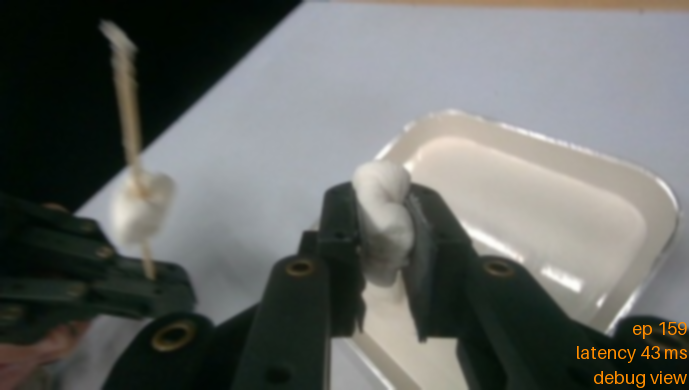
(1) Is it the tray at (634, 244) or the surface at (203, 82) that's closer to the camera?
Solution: Of the tray at (634, 244) and the surface at (203, 82), the camera is closer to the tray at (634, 244).
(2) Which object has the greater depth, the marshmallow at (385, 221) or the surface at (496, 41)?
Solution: Between the marshmallow at (385, 221) and the surface at (496, 41), the greater distance from the camera belongs to the surface at (496, 41).
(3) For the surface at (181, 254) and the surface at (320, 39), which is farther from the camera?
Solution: Looking at the surface at (181, 254) and the surface at (320, 39), the one further back is the surface at (320, 39).
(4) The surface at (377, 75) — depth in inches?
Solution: From the lens, the surface at (377, 75) is about 12.8 inches away.
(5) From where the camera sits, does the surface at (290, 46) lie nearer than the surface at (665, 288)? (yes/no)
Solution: no
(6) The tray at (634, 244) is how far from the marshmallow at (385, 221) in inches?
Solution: The real-world distance between the marshmallow at (385, 221) and the tray at (634, 244) is approximately 5.5 inches.
